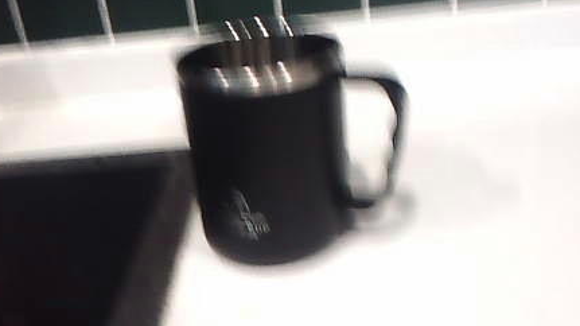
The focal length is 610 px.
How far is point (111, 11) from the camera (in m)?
0.545
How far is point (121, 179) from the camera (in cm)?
43.9
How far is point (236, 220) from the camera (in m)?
0.298
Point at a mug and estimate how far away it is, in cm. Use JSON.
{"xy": [263, 94], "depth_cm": 27.1}
